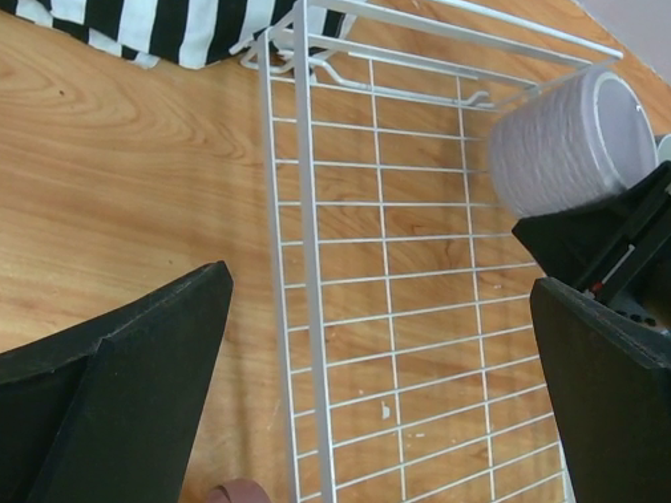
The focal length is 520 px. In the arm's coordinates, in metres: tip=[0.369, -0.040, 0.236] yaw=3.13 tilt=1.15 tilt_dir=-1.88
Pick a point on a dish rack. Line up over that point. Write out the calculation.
Dish rack: pixel (421, 429)
Where the gripper would land: (188, 296)
Offset right in the picture ~ 0.197 m
Offset up in the picture ~ -0.100 m
Picture right, in the arm's axes = (cos(yaw), sin(yaw)) = (cos(3.13), sin(3.13)) = (-1.000, 0.012)
Picture up, in the arm's axes = (-sin(yaw), cos(yaw)) = (-0.012, -1.000)
Move = offset right * picture right + offset up * picture up = 0.197 * (-1.000, 0.012) + (-0.100) * (-0.012, -1.000) = (-0.196, 0.102) m
New position = tip + move = (0.369, -0.040) + (-0.196, 0.102) = (0.173, 0.062) m
Distance to move = sqrt((-0.196)**2 + 0.102**2) = 0.221 m
Lined up already (within 0.02 m)? 0.221 >= 0.02, so no
